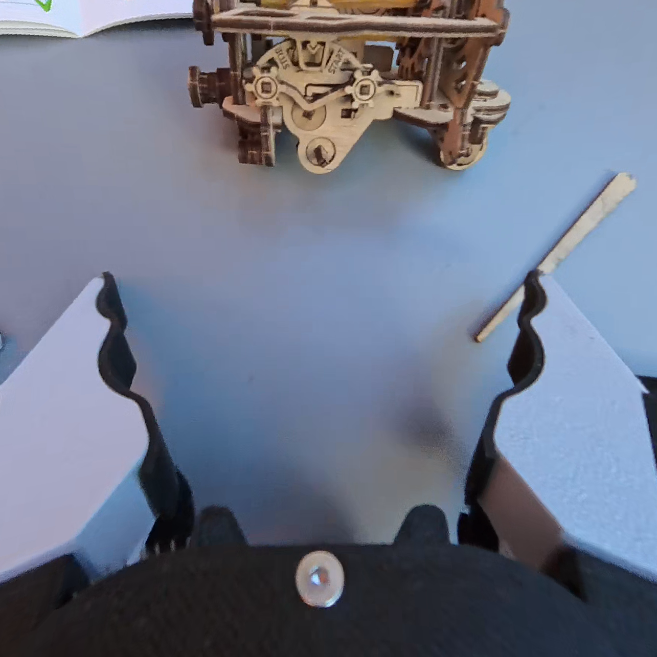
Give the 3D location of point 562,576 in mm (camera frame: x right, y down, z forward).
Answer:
(33, 34, 62)

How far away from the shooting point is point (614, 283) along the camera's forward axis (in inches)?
6.46

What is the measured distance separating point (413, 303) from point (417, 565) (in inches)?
4.31

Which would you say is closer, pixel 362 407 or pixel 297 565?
pixel 297 565

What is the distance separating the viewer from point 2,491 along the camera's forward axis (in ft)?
0.217

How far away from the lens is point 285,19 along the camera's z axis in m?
0.095

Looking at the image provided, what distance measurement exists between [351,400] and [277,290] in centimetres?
4.7

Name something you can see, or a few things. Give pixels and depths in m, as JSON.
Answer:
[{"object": "wooden model", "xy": [345, 24], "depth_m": 0.096}, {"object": "thin wooden strip", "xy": [580, 231], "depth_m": 0.164}]

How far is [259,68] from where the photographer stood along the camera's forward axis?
0.111 metres

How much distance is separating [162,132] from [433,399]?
146 millimetres

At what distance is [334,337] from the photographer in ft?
0.487

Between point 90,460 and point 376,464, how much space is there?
0.093m

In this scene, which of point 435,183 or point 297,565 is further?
point 435,183

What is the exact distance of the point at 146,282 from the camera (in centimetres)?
14.5

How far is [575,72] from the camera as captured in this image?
185mm

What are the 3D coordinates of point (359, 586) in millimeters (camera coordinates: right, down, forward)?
(4, 31, 53)

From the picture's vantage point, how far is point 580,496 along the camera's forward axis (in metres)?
0.066

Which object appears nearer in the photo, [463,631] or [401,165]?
[463,631]
